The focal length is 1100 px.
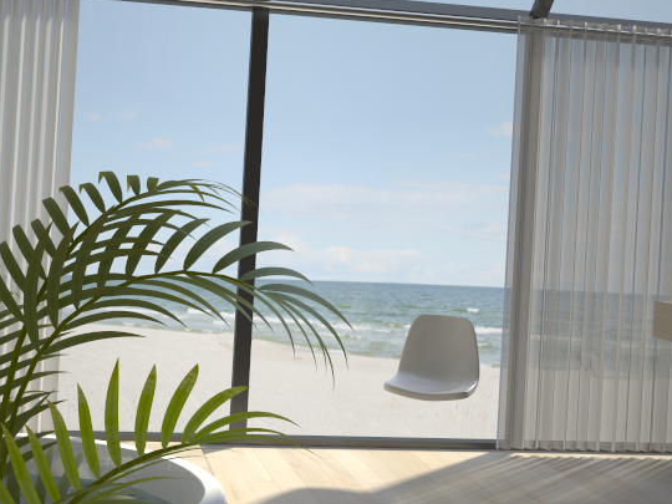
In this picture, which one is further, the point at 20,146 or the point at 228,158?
the point at 228,158

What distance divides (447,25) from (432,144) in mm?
10313

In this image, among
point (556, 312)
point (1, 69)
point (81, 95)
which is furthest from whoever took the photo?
point (81, 95)

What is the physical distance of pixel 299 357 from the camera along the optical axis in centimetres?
1564

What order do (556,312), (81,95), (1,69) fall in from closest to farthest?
(1,69), (556,312), (81,95)

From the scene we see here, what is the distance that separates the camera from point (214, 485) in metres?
3.79

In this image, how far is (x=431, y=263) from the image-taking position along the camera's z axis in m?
15.7

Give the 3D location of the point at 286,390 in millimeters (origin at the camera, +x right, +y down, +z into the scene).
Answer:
(-700, 1942, 15637)

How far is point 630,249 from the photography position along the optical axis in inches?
216

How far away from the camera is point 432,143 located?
51.2 ft

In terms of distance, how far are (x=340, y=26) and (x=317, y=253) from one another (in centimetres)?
322

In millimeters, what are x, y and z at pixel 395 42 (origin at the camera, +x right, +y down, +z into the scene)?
(834, -2959, 15543)

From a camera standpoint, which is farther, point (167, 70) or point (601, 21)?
point (167, 70)

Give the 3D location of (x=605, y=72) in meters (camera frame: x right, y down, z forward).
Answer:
(1.30, -0.87, 5.39)

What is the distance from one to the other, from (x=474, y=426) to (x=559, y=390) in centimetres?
1046

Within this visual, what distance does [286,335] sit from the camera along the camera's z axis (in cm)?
1561

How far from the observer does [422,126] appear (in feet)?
51.2

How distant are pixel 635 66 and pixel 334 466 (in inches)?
95.6

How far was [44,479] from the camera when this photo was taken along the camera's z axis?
1.37m

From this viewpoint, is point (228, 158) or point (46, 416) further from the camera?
point (228, 158)

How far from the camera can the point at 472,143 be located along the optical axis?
51.2 feet

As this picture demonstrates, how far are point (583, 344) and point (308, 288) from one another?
10254 millimetres

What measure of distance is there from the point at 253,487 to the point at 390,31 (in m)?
11.9
